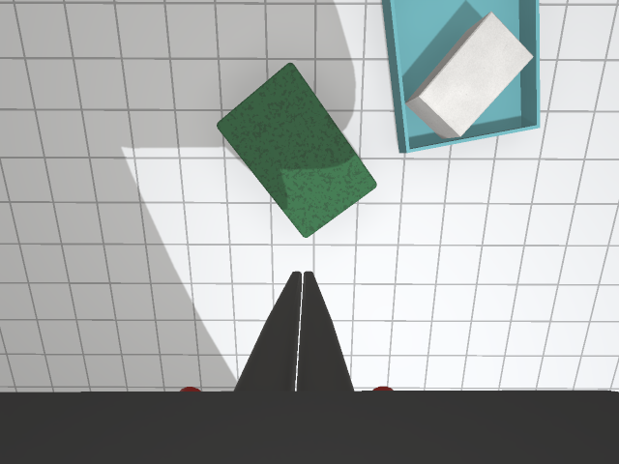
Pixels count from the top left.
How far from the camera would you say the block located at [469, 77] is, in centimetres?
Roughly 18.8 cm
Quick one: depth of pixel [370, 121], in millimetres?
Roughly 226 mm
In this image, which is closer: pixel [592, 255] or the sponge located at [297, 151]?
The sponge located at [297, 151]
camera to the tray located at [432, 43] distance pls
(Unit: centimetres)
Roughly 21.1 cm
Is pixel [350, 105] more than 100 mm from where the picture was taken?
Yes
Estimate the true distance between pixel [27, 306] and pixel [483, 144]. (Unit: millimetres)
Roughly 388 mm
